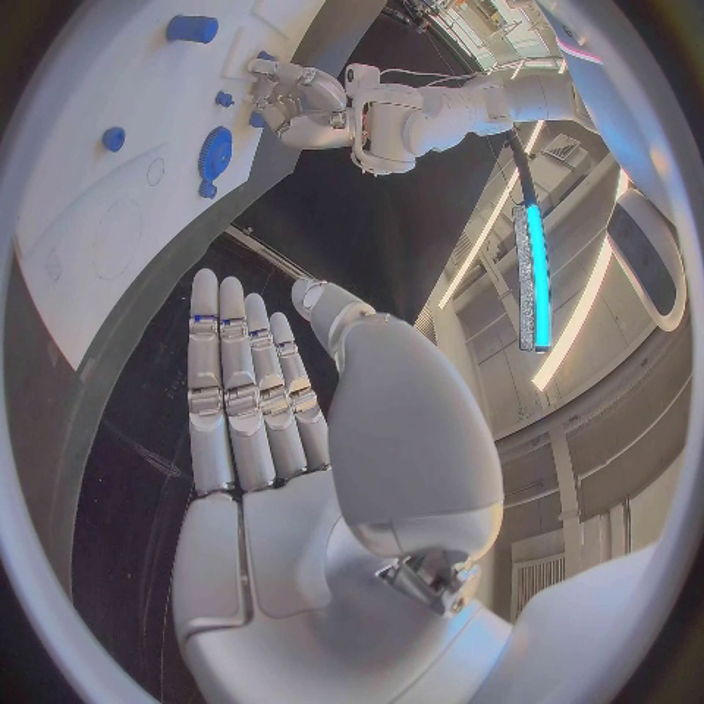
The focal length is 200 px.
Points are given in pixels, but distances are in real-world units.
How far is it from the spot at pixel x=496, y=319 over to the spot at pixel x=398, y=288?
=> About 203.4 cm.
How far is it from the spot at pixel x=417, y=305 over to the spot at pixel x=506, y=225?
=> About 258.4 cm.
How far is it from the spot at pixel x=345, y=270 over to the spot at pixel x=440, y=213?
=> About 71.4 cm.
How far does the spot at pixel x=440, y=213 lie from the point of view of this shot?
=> About 109.7 cm.
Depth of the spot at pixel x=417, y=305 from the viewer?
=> About 145.1 cm.
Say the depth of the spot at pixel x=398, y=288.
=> About 134.5 cm.
